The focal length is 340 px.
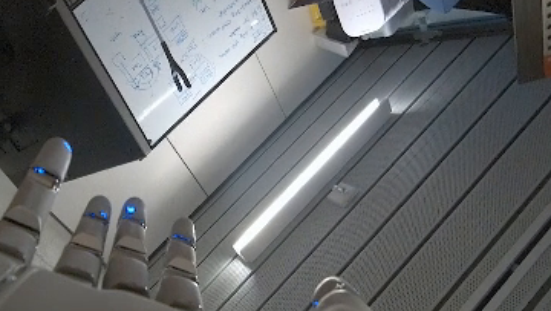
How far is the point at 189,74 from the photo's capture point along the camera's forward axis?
205.3cm

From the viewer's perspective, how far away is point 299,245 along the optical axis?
1866mm

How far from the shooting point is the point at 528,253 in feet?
4.837

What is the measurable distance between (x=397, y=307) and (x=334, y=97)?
1.648 meters

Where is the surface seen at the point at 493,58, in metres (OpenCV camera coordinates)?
(1.156, -0.463, 2.309)

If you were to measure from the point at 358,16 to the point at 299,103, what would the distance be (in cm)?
80.1

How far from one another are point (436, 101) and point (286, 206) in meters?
1.010

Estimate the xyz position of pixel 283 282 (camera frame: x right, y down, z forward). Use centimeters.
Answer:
(3.7, 60.1, 172.0)

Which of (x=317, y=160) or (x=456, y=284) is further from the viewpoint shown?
(x=317, y=160)

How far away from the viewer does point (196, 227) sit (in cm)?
235.3

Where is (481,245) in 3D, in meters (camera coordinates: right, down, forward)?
(0.788, 0.346, 1.530)

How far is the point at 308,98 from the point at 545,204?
1.671m

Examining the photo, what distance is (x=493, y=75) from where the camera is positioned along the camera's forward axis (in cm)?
222.0

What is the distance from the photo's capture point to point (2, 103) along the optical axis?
68.7cm

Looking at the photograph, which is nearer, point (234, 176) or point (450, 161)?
point (450, 161)

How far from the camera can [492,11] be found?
89.05 inches

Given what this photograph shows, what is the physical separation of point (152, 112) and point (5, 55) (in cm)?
133.0

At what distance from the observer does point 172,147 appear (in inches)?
90.77

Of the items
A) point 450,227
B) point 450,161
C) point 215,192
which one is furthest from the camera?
point 215,192

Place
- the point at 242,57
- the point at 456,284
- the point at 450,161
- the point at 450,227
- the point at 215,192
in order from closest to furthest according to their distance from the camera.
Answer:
the point at 456,284 < the point at 450,227 < the point at 450,161 < the point at 242,57 < the point at 215,192

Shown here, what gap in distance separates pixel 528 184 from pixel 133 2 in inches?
77.35

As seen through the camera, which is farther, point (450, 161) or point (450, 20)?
point (450, 20)

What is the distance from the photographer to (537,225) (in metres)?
1.516
